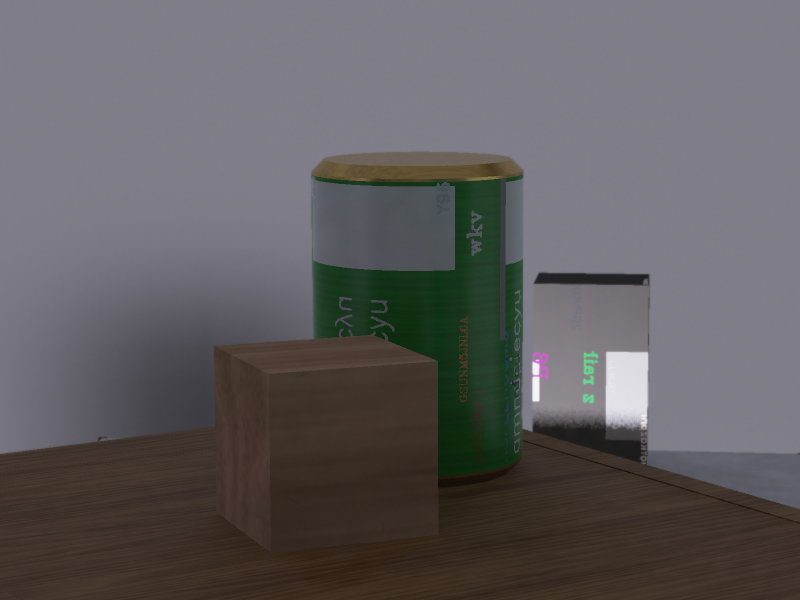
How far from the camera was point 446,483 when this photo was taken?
711 millimetres

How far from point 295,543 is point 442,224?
12.6 centimetres

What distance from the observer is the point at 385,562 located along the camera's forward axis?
619 millimetres

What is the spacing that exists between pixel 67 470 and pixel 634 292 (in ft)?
3.391

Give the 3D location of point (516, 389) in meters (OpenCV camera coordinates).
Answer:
(0.041, 0.031, 0.726)

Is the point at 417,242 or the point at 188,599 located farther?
the point at 417,242

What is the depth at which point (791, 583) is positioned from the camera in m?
0.595

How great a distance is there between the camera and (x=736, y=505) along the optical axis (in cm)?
68.6

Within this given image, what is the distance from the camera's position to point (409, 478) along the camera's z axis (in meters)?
0.644

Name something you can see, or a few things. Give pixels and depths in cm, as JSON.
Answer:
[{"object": "can", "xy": [432, 285], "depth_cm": 69.8}]

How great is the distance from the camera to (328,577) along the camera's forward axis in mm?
603

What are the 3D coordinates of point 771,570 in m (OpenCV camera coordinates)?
(0.108, 0.079, 0.609)

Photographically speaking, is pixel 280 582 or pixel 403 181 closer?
pixel 280 582

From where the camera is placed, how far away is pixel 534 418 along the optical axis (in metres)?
1.750

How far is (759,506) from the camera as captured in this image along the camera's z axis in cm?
68.3

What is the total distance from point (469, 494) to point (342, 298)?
7.9 cm

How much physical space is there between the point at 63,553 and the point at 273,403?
0.258 feet

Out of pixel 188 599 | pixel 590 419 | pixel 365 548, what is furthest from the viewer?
pixel 590 419
